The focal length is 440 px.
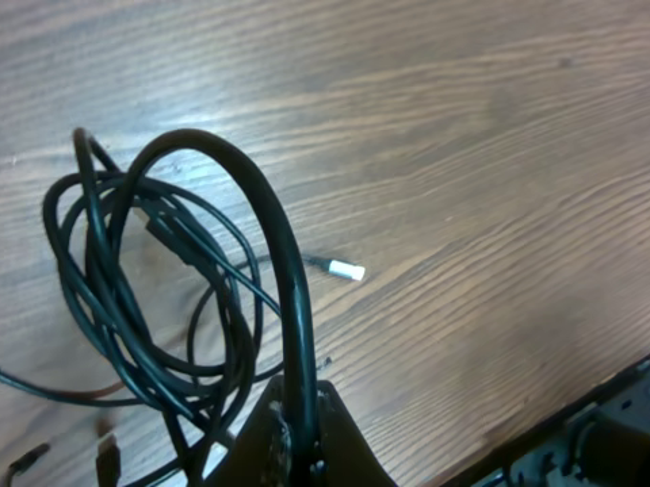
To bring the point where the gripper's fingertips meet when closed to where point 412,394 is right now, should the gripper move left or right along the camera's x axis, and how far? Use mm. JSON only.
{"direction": "right", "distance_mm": 81}

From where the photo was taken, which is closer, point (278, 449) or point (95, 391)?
point (278, 449)

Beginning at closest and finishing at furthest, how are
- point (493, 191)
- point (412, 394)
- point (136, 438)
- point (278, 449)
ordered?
point (278, 449) → point (136, 438) → point (412, 394) → point (493, 191)

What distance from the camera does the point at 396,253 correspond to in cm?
38.7

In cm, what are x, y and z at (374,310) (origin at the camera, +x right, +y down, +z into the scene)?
(4.2, 5.7, 37.8)

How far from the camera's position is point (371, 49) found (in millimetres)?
382

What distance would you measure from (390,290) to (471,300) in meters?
0.088

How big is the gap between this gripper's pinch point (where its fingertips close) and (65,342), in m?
0.261

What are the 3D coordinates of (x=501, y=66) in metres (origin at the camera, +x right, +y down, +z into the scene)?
(0.173, -0.173, 0.436)

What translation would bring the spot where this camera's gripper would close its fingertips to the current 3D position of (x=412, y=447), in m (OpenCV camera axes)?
(0.081, 0.146, 0.295)

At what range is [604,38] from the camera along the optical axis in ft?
1.611

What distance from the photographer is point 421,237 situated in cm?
39.7

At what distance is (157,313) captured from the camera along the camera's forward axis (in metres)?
0.312

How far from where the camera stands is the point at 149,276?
310mm

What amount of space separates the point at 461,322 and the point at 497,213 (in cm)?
11.2

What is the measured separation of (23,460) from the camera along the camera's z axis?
0.912 ft

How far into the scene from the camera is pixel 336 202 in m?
0.367

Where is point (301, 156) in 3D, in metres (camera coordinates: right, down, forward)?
(-0.019, -0.070, 0.356)

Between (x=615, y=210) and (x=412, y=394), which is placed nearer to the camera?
(x=412, y=394)

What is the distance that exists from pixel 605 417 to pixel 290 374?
47.8cm

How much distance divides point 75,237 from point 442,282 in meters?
0.301

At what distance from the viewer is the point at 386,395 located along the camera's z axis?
1.251 ft

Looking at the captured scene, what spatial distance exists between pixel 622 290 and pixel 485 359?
0.200 metres

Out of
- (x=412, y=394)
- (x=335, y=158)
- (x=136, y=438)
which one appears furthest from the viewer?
(x=412, y=394)

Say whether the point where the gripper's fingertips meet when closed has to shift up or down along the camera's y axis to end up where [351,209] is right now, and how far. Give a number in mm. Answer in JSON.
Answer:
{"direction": "up", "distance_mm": 63}

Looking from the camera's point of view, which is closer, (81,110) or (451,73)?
(81,110)

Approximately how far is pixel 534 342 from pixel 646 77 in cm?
34.0
